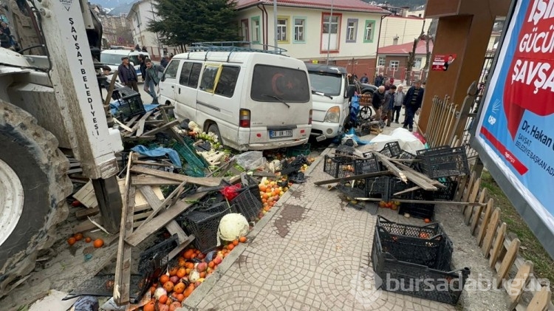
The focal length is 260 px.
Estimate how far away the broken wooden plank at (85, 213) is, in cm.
361.1
